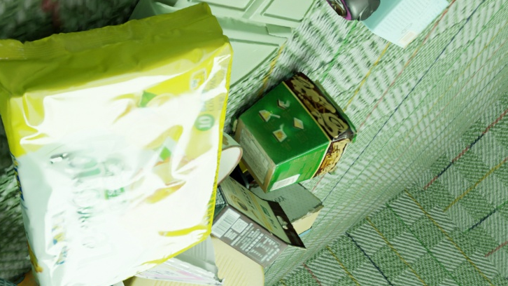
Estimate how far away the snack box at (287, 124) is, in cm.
79.5
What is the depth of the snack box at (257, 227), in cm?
78.7
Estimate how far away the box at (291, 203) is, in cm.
94.9
